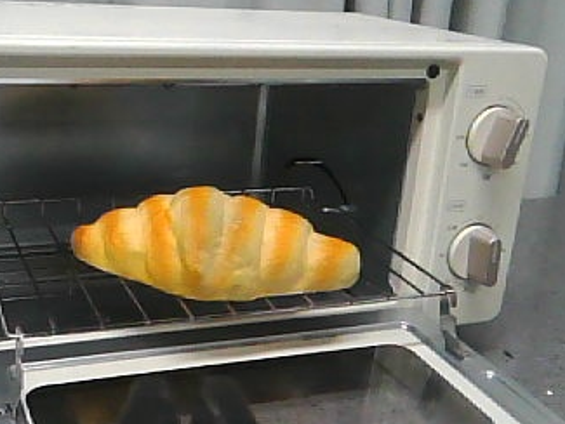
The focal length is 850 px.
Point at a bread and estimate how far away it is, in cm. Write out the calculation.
Position in the image: (204, 244)
Opposite edges: (102, 217), (353, 282)
Span in the image = sqrt((353 - 102)^2 + (282 - 217)^2) = 259 px
Real span: about 14.2 cm
Distance from the camera = focal length * real span / span in the image = 850 * 14.2 / 259 = 46.6 cm
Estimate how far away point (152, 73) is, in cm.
43.3
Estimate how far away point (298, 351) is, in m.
0.483
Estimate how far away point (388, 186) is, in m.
0.554
